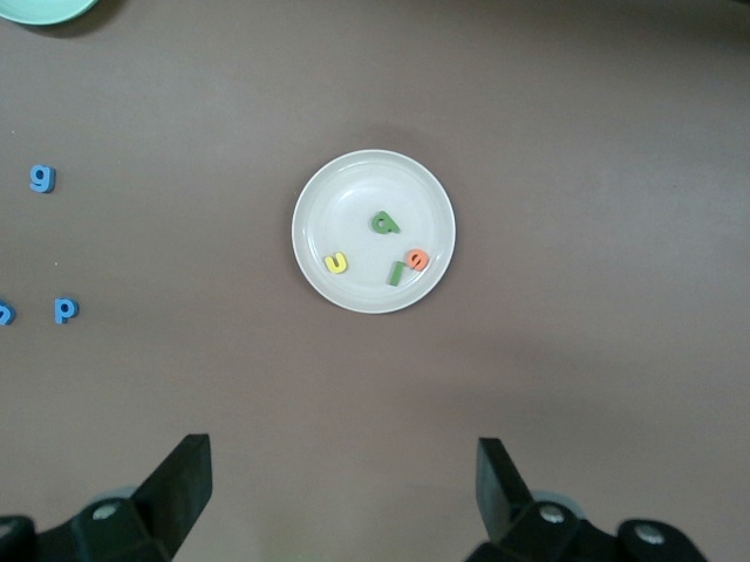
Tell the distance of the fingers tips to the beige plate near (353,186).
[A] 7.4 inches
[B] 25.9 inches
[C] 17.1 inches
[D] 11.3 inches
[C] 17.1 inches
